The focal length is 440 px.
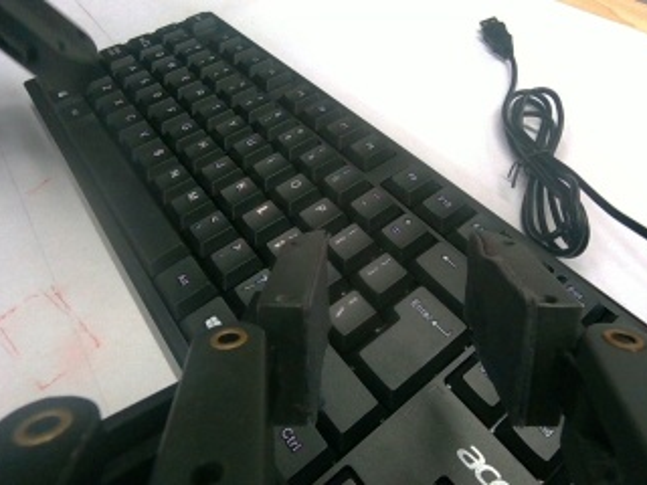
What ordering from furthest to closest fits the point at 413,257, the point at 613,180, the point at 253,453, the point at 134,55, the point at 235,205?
the point at 134,55
the point at 613,180
the point at 235,205
the point at 413,257
the point at 253,453

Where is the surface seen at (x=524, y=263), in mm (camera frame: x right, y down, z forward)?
(39, 4, 82)

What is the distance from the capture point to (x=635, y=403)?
0.053 metres

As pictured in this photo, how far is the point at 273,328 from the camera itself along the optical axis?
7.6cm

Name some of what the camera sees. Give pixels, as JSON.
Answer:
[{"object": "cable", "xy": [548, 203]}]

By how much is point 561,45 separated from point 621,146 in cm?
10.9

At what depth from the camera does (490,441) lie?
0.121 m

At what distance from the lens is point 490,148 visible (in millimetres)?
227

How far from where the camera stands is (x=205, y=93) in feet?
0.793

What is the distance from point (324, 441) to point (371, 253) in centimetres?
6.8

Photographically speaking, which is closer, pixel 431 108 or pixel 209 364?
pixel 209 364

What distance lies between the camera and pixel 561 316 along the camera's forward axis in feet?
0.225

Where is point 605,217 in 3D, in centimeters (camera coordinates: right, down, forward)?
(12.8, -1.2, 18.9)

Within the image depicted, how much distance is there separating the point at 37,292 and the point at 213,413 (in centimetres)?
17.2

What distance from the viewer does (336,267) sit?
0.537ft

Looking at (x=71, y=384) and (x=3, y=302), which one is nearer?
(x=71, y=384)

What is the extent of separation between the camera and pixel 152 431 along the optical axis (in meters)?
0.068

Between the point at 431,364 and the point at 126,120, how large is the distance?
0.196 metres
